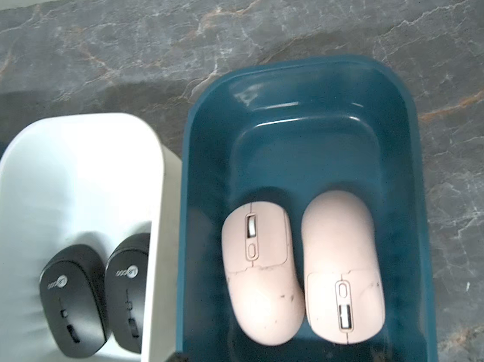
> How wide is the black mouse located at [72, 278] where the fingers would close on it? Report lengths in centimeters. Roughly is fine. Tell me briefly.
5 centimeters wide.
> What's the distance from my viewpoint to the black mouse located at [72, 278]? Report lengths in centimeters. Roughly is fine. Tell me briefly.
Depth: 26 centimeters.
